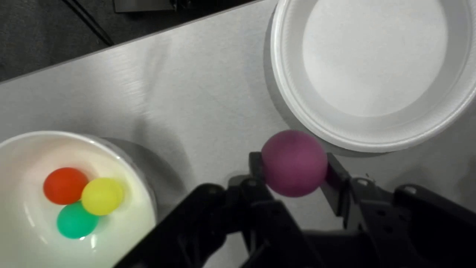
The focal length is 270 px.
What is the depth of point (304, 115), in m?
0.30
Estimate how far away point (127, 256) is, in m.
0.08
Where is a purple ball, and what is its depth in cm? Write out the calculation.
Pixel: (293, 164)
Endpoints: (292, 130), (297, 197)
Size in pixels = √((297 − 292)² + (197 − 130)²) = 67 px
Real size ≈ 3.9 cm
Distance from the camera = focal length × real size ÷ size in pixels = 270 × 3.9 ÷ 67 = 15.7 cm
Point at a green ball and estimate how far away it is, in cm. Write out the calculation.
Pixel: (77, 220)
Endpoints: (61, 210), (89, 233)
Size in pixels = √((89 − 61)² + (233 − 210)²) = 36 px
Real size ≈ 3.9 cm
Distance from the camera = focal length × real size ÷ size in pixels = 270 × 3.9 ÷ 36 = 29.2 cm
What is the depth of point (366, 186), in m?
0.12
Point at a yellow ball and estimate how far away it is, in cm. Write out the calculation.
Pixel: (102, 195)
Endpoints: (82, 192), (123, 200)
Size in pixels = √((123 − 82)² + (200 − 192)²) = 42 px
Real size ≈ 4.2 cm
Distance from the camera = focal length × real size ÷ size in pixels = 270 × 4.2 ÷ 42 = 27.0 cm
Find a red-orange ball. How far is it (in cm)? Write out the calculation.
Pixel: (66, 185)
Endpoints: (47, 177), (81, 194)
Size in pixels = √((81 − 47)² + (194 − 177)²) = 38 px
Real size ≈ 3.8 cm
Distance from the camera = focal length × real size ÷ size in pixels = 270 × 3.8 ÷ 38 = 27.0 cm
